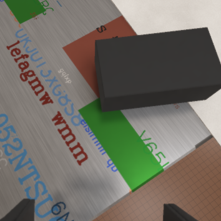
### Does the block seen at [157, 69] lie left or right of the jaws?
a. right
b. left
a

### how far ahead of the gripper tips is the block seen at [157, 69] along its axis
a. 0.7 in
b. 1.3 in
b

